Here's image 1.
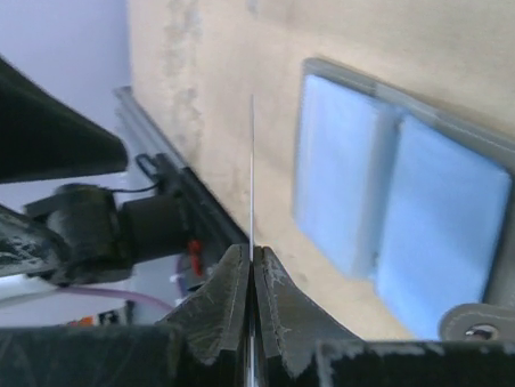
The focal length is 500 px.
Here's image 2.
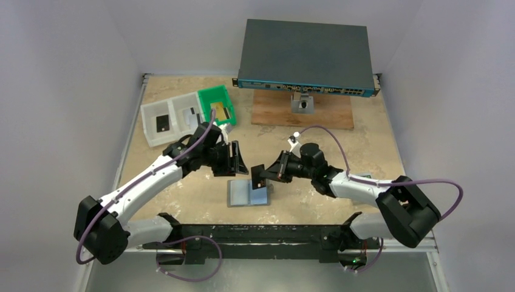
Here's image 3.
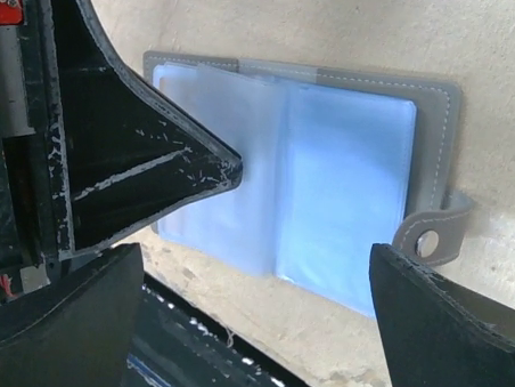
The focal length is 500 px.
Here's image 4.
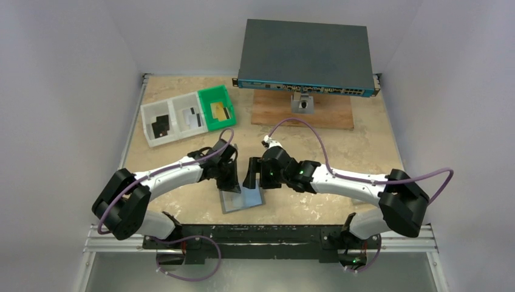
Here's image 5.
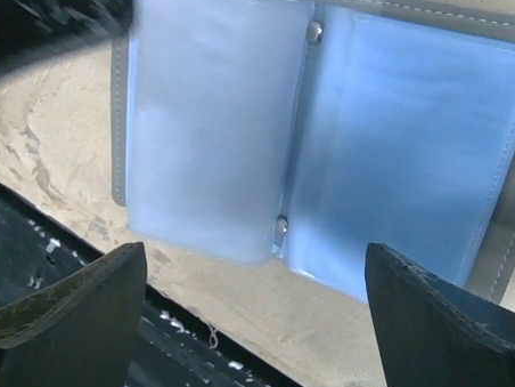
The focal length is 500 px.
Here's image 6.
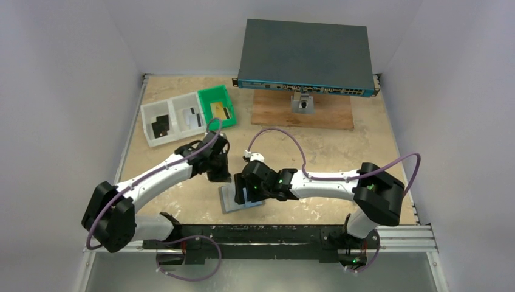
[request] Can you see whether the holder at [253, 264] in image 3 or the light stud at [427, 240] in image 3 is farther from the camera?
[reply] The holder.
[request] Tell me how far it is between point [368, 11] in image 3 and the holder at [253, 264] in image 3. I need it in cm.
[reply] 13.0 centimeters.
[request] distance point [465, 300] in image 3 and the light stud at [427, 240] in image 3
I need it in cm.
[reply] 9.1 centimeters.
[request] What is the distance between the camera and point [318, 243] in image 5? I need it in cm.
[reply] 18.0 centimeters.
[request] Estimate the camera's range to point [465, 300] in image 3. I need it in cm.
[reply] 9.7 centimeters.
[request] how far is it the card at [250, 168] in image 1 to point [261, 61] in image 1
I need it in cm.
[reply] 8.1 centimeters.
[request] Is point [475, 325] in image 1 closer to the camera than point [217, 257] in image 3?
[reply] Yes.
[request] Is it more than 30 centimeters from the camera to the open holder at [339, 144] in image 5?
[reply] No.
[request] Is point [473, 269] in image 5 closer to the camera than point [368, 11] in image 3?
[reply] Yes.
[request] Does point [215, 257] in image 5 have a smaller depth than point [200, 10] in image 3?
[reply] Yes.
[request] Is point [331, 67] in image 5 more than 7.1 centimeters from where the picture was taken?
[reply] Yes.
